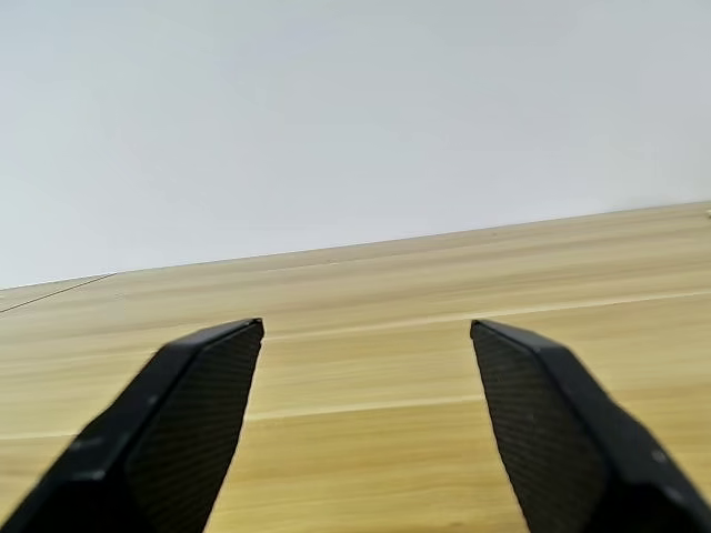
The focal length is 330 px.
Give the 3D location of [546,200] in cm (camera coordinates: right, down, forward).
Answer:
(31.7, -15.0, 57.9)

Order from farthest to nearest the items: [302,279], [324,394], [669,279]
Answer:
[302,279] > [669,279] > [324,394]

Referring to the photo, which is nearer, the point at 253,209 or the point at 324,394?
the point at 324,394

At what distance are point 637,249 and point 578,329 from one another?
234 millimetres

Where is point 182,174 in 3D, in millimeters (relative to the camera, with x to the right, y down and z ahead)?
(-301, -189, 566)

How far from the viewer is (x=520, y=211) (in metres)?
0.585

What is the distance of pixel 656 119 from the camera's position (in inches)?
21.08

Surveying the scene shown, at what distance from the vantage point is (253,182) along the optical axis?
0.571 metres

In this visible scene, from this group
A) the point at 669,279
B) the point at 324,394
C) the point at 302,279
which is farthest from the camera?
the point at 302,279

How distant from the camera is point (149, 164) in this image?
0.561 meters

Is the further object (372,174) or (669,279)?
(372,174)

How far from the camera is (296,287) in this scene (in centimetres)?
44.7

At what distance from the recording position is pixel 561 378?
2.43 inches

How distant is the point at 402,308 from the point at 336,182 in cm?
31.2

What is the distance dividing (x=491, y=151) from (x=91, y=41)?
0.648 metres

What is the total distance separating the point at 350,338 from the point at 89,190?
1.869 feet

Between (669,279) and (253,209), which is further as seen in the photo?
(253,209)

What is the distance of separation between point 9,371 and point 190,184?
0.360 m

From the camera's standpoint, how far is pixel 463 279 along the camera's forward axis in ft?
1.305

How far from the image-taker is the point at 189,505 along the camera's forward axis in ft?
0.209

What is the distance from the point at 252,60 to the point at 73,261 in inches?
19.30

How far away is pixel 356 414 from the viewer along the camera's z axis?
20.6cm

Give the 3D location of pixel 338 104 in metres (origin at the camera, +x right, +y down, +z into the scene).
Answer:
(-0.037, -0.286, 0.527)
